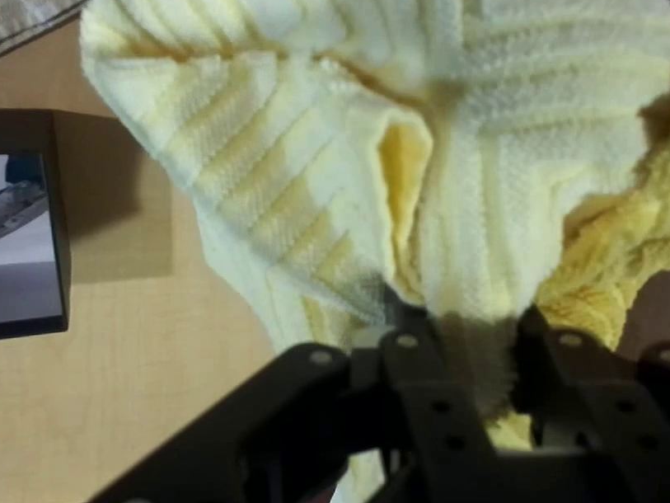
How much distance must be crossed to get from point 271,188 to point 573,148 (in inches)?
2.81

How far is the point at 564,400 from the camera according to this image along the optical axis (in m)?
0.11

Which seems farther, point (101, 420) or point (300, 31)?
point (101, 420)

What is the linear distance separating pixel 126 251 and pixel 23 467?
0.22 meters

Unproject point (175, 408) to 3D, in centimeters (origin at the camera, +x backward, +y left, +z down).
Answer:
(-57.1, 14.9, 14.8)

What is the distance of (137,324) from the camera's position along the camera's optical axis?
52.5cm

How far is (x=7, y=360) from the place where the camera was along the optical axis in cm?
49.9

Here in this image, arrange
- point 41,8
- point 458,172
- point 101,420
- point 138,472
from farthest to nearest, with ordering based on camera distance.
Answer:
1. point 101,420
2. point 41,8
3. point 458,172
4. point 138,472

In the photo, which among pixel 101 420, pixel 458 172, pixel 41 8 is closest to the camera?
pixel 458 172

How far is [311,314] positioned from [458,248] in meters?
0.04

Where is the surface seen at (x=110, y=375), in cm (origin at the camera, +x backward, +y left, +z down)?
(-53.5, 19.8, 10.9)

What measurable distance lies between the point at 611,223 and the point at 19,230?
43.3 centimetres

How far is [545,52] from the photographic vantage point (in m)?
0.13

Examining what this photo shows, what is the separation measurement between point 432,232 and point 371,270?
1.9 cm

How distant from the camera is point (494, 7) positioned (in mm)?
134

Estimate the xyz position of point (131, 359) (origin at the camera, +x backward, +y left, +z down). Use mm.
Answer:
(-536, 179, 95)

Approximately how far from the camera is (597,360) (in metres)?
0.12

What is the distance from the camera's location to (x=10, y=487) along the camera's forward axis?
54.1 cm

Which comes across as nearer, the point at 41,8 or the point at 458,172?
the point at 458,172

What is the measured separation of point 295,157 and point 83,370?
447mm

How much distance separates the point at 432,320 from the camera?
0.14 metres

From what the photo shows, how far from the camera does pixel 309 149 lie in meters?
0.15

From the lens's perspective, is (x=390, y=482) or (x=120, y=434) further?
(x=120, y=434)
